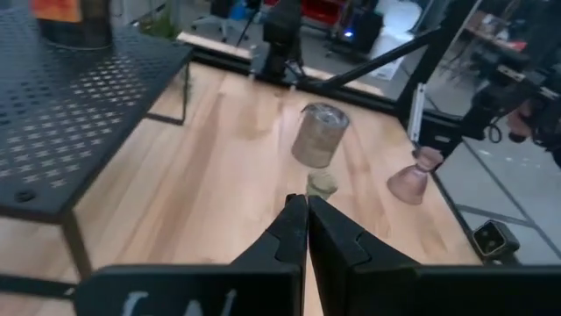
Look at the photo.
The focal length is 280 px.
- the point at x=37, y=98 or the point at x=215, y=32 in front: The point at x=37, y=98.
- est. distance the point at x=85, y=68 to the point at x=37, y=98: 2.8 inches.
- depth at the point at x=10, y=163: 7.2 inches.
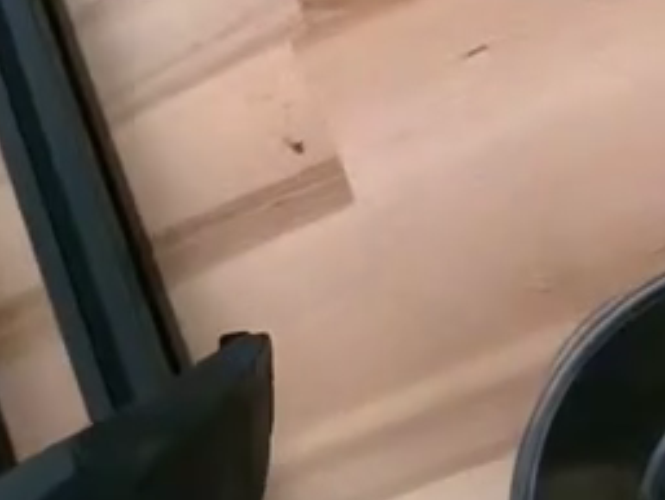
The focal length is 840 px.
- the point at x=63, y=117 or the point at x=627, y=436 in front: The point at x=627, y=436.
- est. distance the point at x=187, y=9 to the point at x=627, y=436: 6.0 inches.
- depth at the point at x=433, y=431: 7.7 inches.
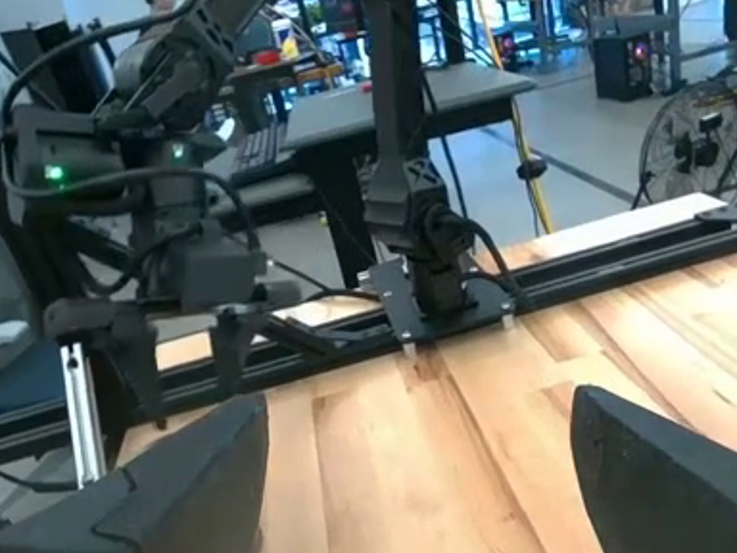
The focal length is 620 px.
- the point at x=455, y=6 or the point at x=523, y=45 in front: The point at x=455, y=6.
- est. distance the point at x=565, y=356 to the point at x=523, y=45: 212.2 inches.
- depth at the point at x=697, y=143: 102.8 inches.
